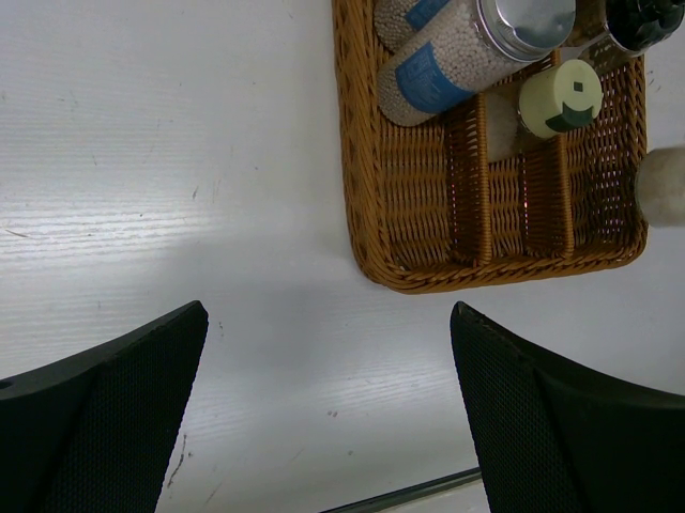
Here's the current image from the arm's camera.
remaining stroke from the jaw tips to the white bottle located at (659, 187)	20.2 cm
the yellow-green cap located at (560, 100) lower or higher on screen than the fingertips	higher
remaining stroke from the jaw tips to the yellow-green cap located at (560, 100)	18.6 cm
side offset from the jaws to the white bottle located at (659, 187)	28.3 cm right
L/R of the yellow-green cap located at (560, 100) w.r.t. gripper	right
